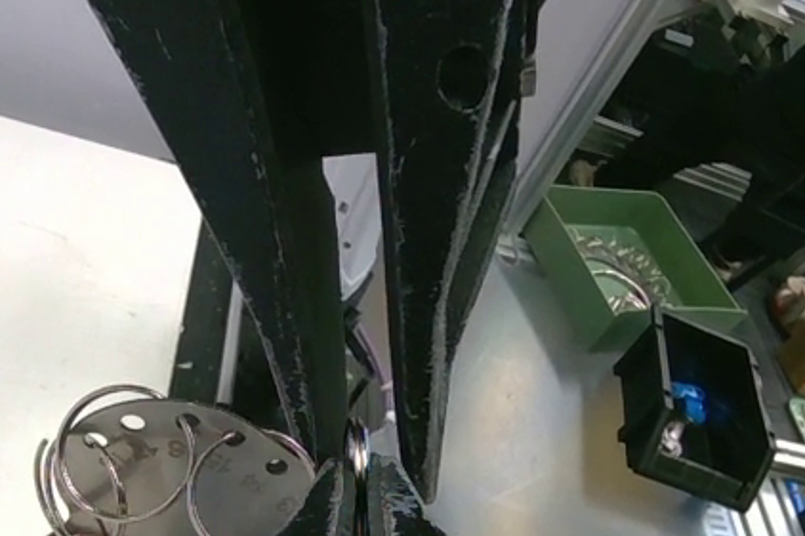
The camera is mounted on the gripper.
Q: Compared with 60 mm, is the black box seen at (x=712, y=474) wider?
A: yes
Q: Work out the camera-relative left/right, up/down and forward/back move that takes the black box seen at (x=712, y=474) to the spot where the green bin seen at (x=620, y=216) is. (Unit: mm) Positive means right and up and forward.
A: [-8, 279, 255]
